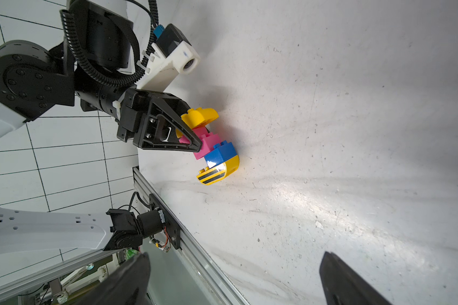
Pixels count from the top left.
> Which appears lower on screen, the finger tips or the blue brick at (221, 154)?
the finger tips
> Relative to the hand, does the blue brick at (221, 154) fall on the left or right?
left
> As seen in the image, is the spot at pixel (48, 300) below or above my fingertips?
below
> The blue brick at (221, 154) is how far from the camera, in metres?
0.239
